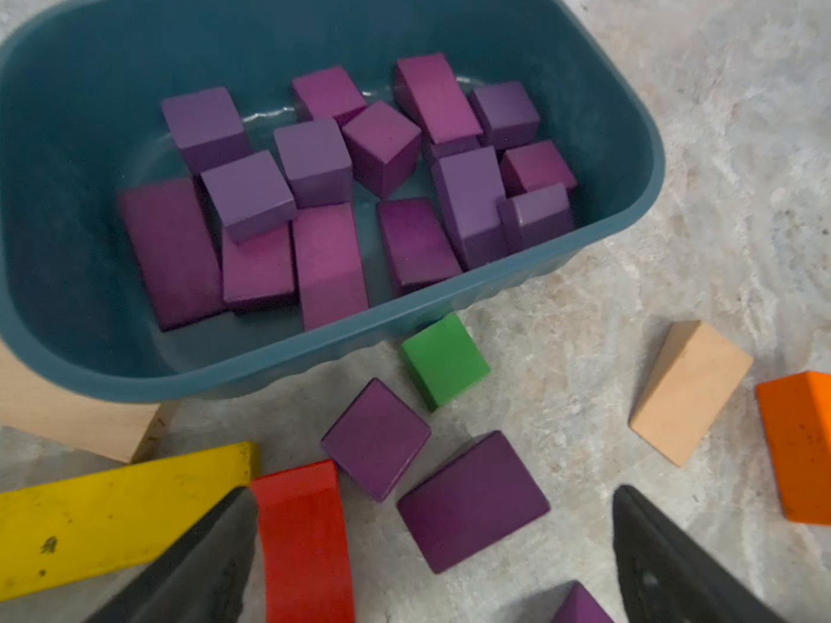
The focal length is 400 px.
sideways and vertical correction to aim the gripper at the yellow bar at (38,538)? Reply in plain English. Answer: Slide 12.7cm left and 3.9cm down.
State the lateral offset of the green cube with respect to the gripper tips. Reply in plain English. Answer: Probably 0.2cm right.
How far is it, along the gripper's heading, from the fingertips to the green cube? Reply in plain English. Answer: The green cube: 7.5cm.
